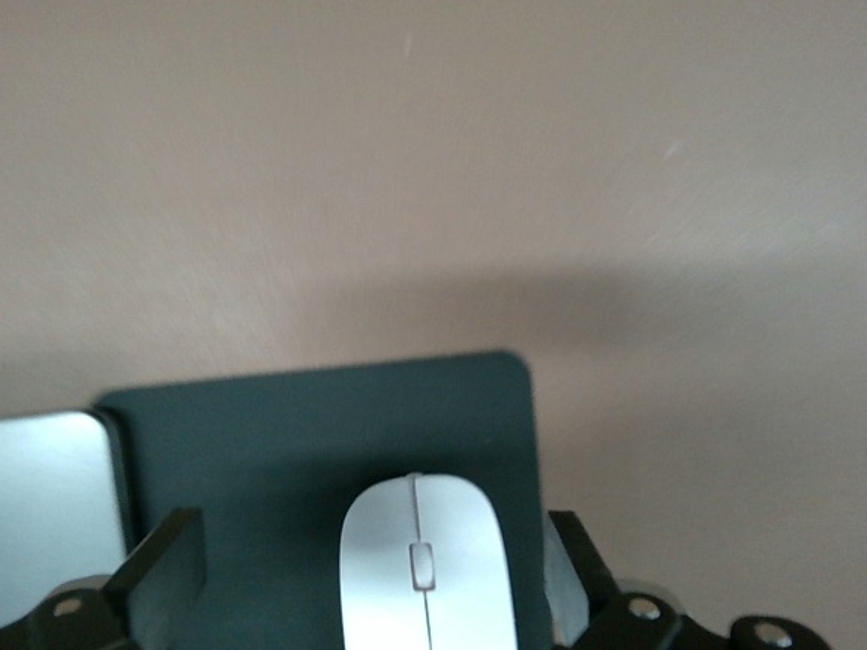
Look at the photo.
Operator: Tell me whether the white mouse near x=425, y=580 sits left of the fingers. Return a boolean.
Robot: False
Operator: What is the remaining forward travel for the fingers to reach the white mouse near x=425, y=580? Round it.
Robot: About 3 cm.
